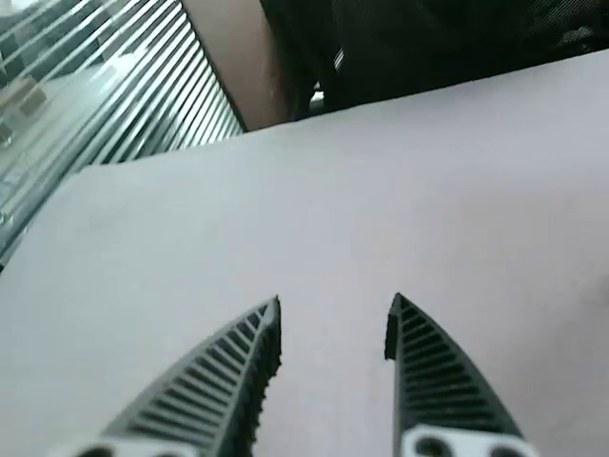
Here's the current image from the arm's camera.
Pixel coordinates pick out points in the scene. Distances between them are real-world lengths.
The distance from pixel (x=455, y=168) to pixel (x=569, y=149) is 0.078 meters.
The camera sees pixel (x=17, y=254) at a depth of 0.442 meters.
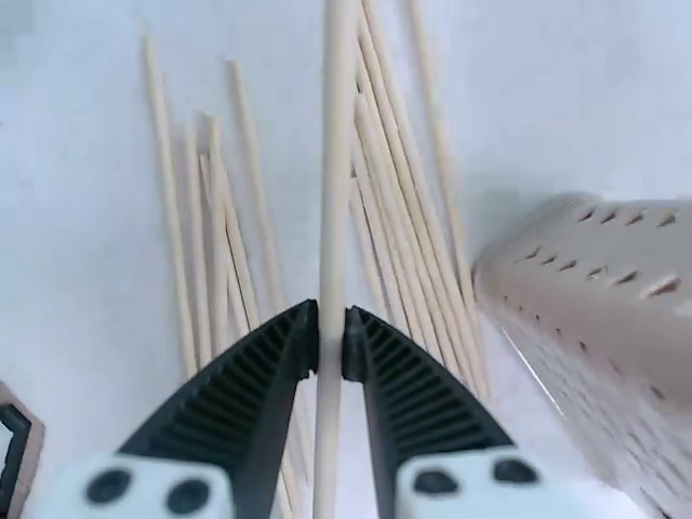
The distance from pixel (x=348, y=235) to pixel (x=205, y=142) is 0.079 meters.
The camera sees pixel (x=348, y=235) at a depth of 0.233 meters.
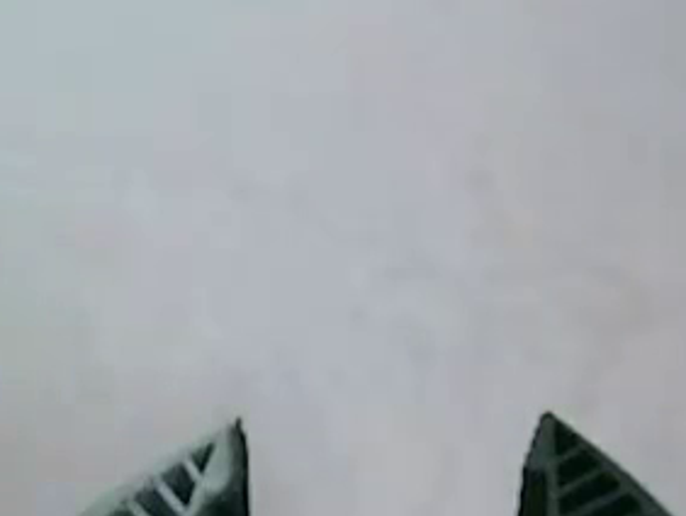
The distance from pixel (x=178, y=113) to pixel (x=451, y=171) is 0.062 meters.
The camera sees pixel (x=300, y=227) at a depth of 0.228 meters.
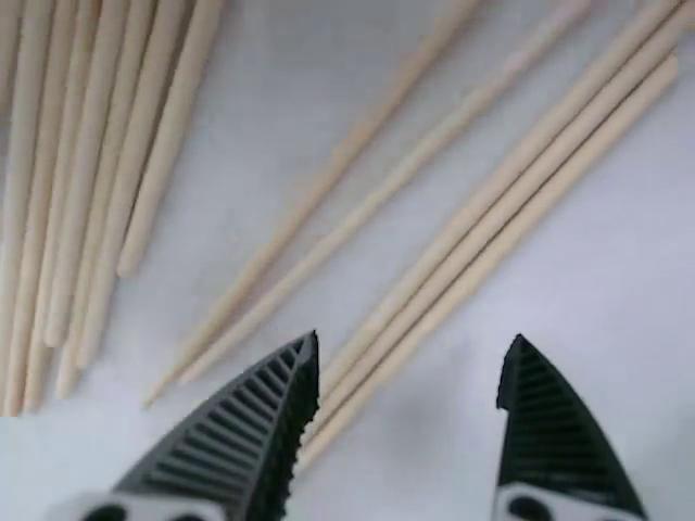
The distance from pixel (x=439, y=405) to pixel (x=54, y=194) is 0.126 meters.
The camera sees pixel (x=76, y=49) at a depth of 0.115 meters.
